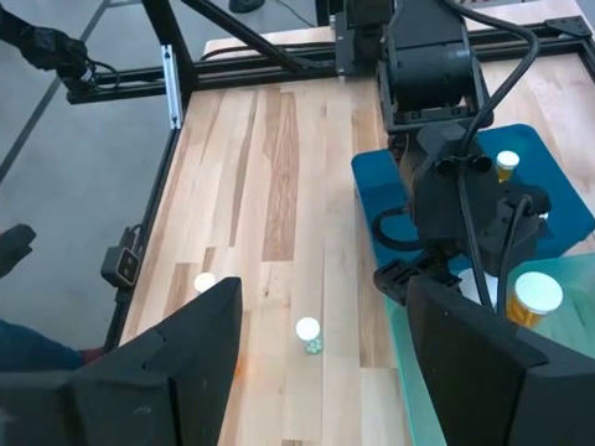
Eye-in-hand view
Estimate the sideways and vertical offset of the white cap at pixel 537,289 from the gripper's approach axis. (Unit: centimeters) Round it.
The in-plane displacement from the gripper axis to the white cap at pixel 537,289 amounts to 26 cm right and 15 cm down.
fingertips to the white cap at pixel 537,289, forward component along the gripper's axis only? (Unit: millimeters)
277 mm in the pointing direction.
